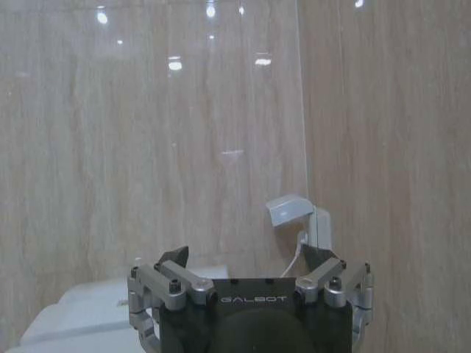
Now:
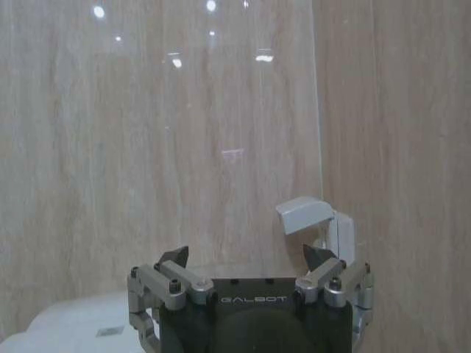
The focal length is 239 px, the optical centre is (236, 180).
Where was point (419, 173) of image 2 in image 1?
[375, 175]
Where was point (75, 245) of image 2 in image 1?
[91, 237]
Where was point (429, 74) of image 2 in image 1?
[380, 98]
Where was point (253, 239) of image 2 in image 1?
[246, 232]
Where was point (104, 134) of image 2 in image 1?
[117, 140]
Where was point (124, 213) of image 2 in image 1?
[134, 209]
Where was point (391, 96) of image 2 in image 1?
[357, 112]
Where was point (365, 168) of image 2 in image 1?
[339, 170]
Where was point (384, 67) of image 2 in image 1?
[352, 88]
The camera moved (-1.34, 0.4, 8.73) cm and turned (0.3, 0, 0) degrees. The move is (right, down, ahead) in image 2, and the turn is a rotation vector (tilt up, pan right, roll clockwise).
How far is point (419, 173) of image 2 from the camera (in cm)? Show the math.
Same point in image 1: (375, 175)
Lens distortion: small
Corrected for the turn = (375, 175) rotated by (-0.3, 0, 0) degrees = (375, 176)
Parallax in x = 375 - 419 = -44 px
Pixels from centre = 375 - 236 = 139 px
Depth = (focal length · move right - pixels from centre · move ahead) / parallax = (239 · (-1.34) - 139 · 8.73) / (-44) = (-320.26 - 1213.47) / (-44) = -1533.73 / (-44) = 34.9 cm
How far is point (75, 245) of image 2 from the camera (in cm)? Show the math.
Same point in image 1: (91, 237)
Lens distortion: small, but non-square pixels can throw off triangulation
Estimated depth ≈ 58.8 cm
